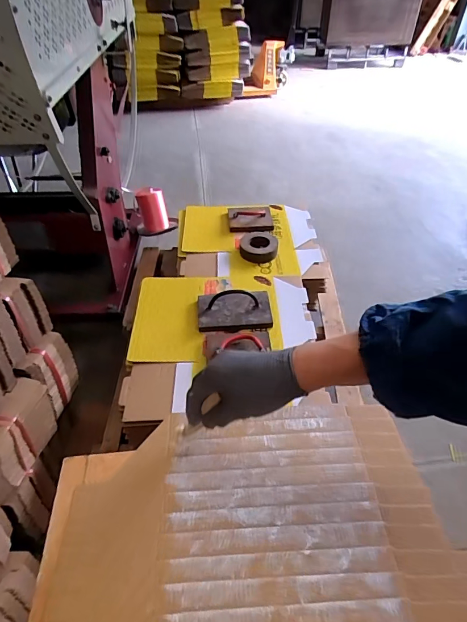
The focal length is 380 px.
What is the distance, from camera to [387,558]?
1.328ft

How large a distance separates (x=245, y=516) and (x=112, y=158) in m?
1.622

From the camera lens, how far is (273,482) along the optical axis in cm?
46.9

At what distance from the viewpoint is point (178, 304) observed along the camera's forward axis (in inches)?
52.18

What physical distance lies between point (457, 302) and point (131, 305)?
4.672ft

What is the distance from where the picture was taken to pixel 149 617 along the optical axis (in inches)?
14.68

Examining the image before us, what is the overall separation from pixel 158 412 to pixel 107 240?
95.9 cm

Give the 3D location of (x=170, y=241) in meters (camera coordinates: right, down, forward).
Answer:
(-0.330, -0.366, 1.978)

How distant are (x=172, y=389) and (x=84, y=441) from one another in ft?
1.634

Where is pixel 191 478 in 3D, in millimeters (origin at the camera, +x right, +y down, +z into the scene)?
(-53, 212, 477)

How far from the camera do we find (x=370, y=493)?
0.456 m

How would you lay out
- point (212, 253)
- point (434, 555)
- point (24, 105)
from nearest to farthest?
1. point (434, 555)
2. point (24, 105)
3. point (212, 253)

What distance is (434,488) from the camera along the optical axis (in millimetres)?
1263

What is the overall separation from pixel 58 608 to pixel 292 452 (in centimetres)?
30.7

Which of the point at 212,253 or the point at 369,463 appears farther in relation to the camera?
the point at 212,253

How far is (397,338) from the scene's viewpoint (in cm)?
31.9

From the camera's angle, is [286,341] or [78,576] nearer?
[78,576]

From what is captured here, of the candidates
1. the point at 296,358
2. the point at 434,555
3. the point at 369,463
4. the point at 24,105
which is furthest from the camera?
the point at 24,105

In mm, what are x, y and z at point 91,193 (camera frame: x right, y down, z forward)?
(-608, -504, 1607)

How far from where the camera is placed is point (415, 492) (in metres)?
0.458

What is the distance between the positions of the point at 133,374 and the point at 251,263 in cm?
68.8

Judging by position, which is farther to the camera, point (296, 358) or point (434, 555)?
point (434, 555)

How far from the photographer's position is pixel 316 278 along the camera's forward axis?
150.9 cm
